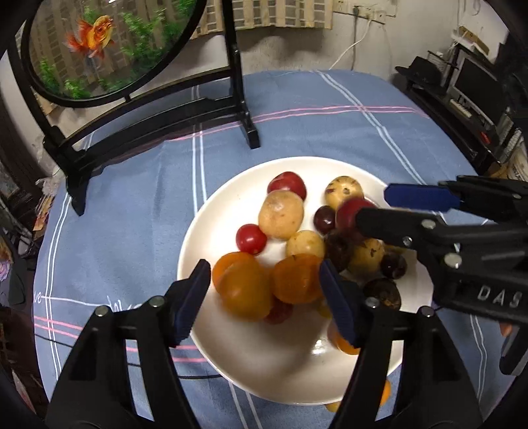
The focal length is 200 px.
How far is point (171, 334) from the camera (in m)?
0.061
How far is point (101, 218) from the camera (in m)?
0.240
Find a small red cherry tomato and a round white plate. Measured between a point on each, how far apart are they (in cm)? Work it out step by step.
Small red cherry tomato: at (251, 240), depth ≈ 18.4 cm
Round white plate: at (288, 362), depth ≈ 14.2 cm
Offset across the image ≈ 11.4 cm
Depth offset = 18.4 − 14.2 = 4.2 cm
Distance = √(offset across the image² + depth offset²) = √(11.4² + 4.2²) = 12.1 cm
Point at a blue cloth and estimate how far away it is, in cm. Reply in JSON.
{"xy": [114, 255], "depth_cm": 20.6}
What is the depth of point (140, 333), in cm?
5.3
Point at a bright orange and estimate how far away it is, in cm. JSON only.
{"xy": [296, 276], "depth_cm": 13.3}
